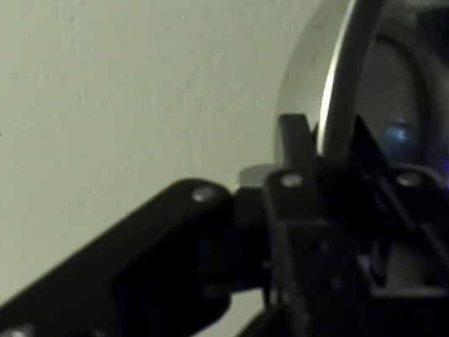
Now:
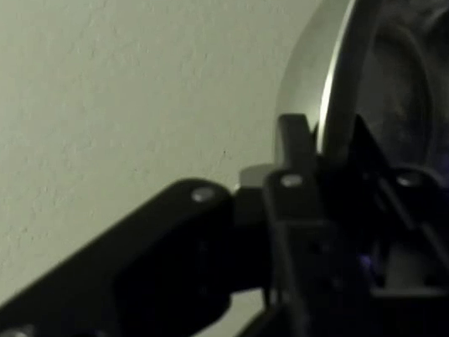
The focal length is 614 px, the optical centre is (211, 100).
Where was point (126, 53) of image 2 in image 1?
[233, 103]
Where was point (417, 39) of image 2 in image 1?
moved
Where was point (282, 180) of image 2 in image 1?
on the gripper
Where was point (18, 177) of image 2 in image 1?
hidden
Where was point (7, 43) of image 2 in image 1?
[109, 96]
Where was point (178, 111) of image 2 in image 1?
hidden
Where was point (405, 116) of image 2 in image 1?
moved
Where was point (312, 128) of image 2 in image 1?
on the gripper
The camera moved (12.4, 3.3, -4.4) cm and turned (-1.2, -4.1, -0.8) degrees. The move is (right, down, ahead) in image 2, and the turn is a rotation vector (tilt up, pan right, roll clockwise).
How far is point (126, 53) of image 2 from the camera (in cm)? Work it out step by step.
Same point in image 1: (233, 103)
Lens distortion: small
With the camera's turn undone = (233, 103) rotated by (1.2, 4.1, 0.8) degrees = (277, 91)
Parallax in x = 277 − 126 = 151 px
Pixels from centre = 277 − 211 = 66 px
Depth = (focal length × move right − pixels from centre × move ahead) / parallax = (614 × 12.4 − 66 × (-4.4)) / 151 = (7613.6 − (-290.4)) / 151 = 7904 / 151 = 52.3 cm
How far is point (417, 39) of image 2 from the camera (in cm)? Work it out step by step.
Same point in image 1: it moved, so can't triangulate
Depth ≈ 22.3 cm
